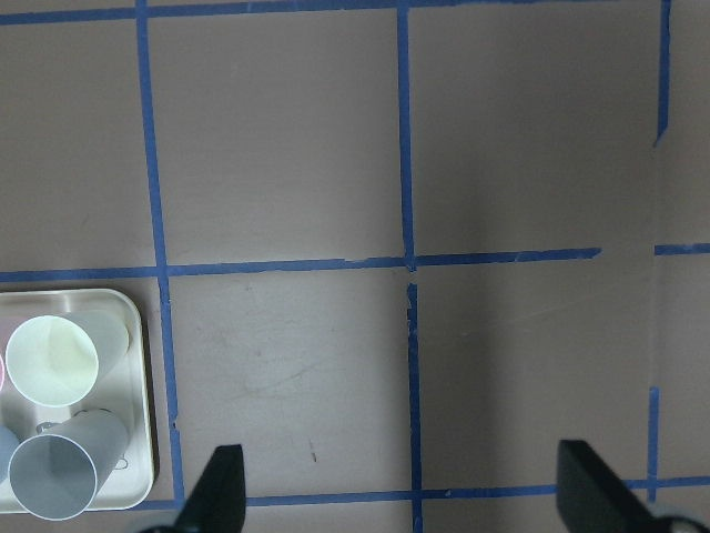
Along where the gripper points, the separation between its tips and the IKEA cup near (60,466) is 11 inches.
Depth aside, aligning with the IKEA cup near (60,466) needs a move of 11 inches to the left and 6 inches down.
